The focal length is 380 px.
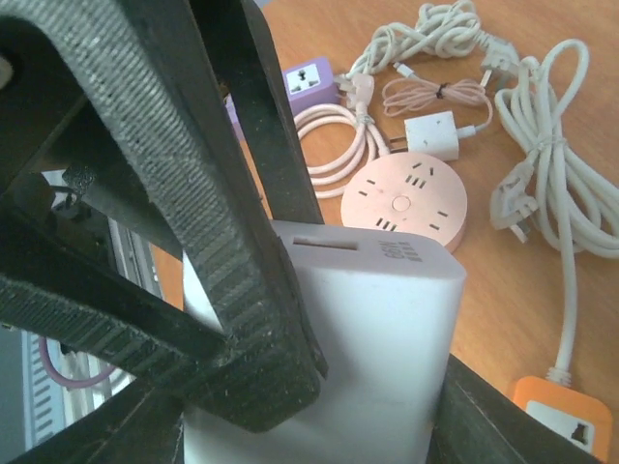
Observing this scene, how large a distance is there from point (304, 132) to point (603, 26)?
0.299 m

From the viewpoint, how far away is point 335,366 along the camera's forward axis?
0.071 meters

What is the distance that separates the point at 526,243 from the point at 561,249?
0.091ft

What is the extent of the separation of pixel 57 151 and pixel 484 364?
0.278 m

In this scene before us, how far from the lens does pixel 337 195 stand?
14.17 inches

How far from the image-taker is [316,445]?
76mm

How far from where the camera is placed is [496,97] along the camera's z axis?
0.335 metres

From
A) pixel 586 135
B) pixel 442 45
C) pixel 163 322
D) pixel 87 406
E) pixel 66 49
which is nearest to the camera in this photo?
pixel 66 49

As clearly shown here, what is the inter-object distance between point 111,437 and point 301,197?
0.061 metres

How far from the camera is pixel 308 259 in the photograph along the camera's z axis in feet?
0.230

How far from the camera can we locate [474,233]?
0.307 m

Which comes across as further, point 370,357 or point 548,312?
point 548,312

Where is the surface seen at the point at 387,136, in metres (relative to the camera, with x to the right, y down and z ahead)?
(0.078, -0.090, 0.370)

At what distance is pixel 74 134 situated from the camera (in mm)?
95

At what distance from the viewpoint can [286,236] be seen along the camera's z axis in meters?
0.082

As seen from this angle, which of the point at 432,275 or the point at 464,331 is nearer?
the point at 432,275

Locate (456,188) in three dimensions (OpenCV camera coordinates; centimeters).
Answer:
(11.7, -3.2, 29.8)

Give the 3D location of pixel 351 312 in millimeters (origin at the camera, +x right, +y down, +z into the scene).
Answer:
(8, 15, 69)

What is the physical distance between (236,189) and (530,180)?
1.017ft

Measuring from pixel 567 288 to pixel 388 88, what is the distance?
0.829 ft

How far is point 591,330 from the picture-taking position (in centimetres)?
25.5

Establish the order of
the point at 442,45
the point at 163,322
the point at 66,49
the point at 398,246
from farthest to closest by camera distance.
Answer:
1. the point at 442,45
2. the point at 398,246
3. the point at 163,322
4. the point at 66,49

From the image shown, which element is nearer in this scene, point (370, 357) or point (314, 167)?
point (370, 357)
